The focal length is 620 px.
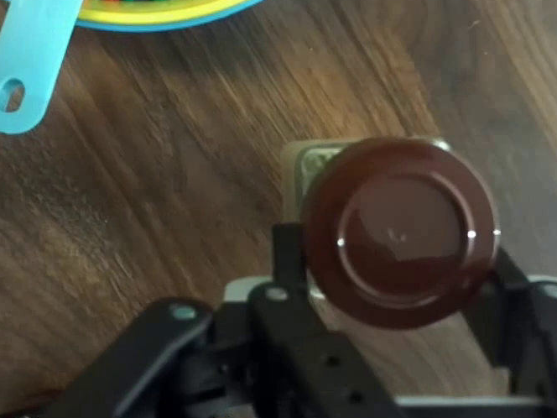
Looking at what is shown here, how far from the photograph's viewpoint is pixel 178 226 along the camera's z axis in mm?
269

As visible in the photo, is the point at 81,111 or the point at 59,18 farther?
the point at 81,111

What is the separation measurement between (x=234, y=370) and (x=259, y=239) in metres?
0.158

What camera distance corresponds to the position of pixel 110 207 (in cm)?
26.4

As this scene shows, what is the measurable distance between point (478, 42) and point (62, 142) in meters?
0.195

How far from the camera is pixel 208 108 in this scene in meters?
0.269

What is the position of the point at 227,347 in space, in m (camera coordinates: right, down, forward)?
(-0.010, 0.026, 0.117)

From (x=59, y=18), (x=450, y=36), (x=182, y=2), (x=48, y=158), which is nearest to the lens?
(x=59, y=18)

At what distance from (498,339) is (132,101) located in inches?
7.20

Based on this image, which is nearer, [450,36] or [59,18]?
[59,18]

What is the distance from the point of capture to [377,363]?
28.8 cm

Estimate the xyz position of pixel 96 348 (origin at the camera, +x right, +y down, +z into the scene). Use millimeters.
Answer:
(-78, 60, 265)

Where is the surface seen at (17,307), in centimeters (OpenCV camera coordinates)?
(-11.0, 4.1, 25.9)

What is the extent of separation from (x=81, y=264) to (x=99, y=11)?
0.117 meters

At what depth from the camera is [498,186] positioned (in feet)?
0.965

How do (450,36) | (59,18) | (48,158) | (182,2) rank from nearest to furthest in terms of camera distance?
1. (59,18)
2. (182,2)
3. (48,158)
4. (450,36)

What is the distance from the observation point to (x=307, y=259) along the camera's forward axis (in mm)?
143

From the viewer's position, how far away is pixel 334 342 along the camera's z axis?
101 millimetres

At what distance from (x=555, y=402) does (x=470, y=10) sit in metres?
0.235

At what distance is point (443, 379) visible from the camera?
0.293 m

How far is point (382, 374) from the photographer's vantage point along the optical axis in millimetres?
289

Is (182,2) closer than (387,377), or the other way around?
(182,2)
